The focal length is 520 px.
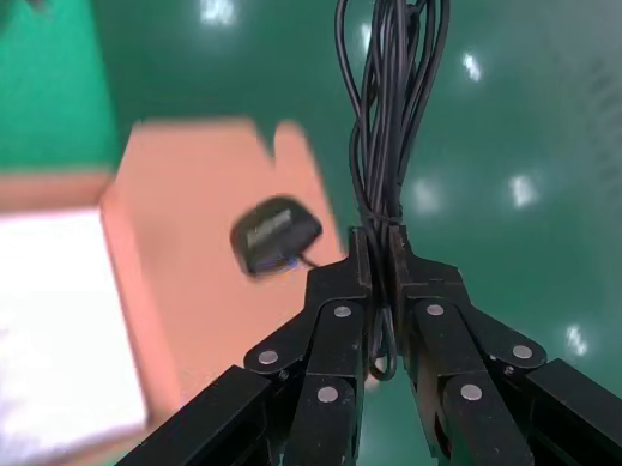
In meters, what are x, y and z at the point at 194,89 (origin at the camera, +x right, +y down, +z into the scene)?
(-0.136, -0.170, 0.631)

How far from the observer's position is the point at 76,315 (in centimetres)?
46.4

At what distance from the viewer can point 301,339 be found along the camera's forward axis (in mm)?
108

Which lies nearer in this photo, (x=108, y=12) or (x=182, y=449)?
(x=182, y=449)

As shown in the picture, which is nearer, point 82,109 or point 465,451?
point 465,451

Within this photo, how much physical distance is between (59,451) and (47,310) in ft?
0.372

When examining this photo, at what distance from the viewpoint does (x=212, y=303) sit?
489 mm

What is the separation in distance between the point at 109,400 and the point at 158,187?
192 millimetres

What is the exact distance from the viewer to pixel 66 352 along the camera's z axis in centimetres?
44.9

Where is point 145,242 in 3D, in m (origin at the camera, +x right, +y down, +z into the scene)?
(-0.146, 0.009, 0.473)

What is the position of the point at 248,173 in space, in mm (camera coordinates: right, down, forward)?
(-65, -63, 560)

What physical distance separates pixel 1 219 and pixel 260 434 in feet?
1.476

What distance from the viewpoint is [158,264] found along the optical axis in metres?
0.474

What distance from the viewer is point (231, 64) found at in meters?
0.679

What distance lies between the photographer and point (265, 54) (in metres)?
0.723

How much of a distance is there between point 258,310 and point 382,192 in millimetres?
375

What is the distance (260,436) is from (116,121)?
52.5 centimetres

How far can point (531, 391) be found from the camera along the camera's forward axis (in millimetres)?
92

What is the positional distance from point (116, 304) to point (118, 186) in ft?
0.354

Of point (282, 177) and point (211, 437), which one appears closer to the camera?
point (211, 437)

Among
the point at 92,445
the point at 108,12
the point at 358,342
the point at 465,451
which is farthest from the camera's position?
the point at 108,12

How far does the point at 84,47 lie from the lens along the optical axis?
0.570 m

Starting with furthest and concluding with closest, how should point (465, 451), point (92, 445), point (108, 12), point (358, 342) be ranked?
point (108, 12) > point (92, 445) > point (358, 342) > point (465, 451)
